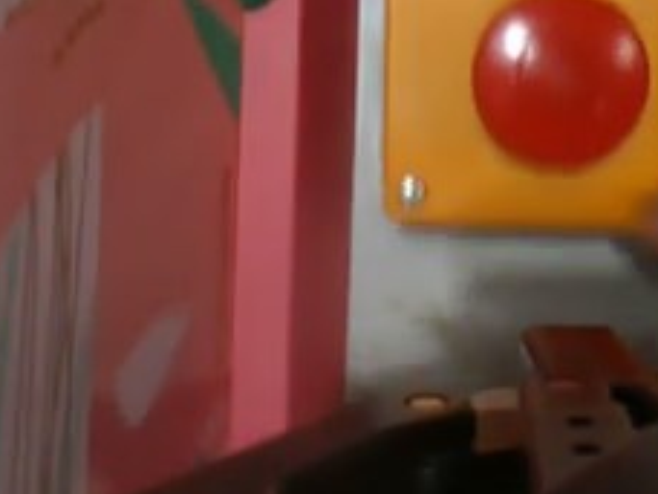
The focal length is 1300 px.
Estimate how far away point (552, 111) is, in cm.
30.3
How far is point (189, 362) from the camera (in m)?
0.33
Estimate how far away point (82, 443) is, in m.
0.29
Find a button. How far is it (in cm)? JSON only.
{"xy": [558, 62], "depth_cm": 30.3}
